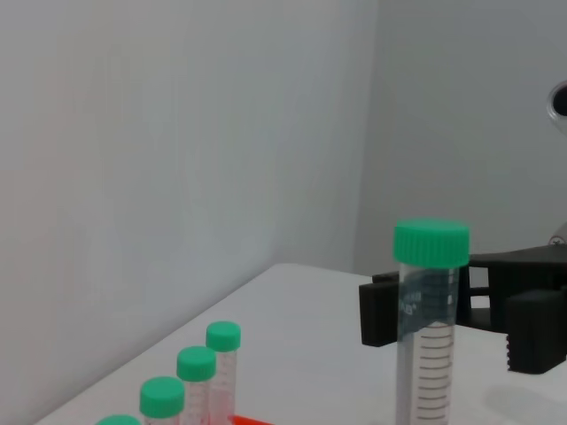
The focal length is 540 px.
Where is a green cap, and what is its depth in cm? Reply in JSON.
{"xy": [162, 394], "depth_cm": 25.6}
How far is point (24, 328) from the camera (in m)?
0.411
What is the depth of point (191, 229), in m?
0.601
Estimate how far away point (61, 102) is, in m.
0.414
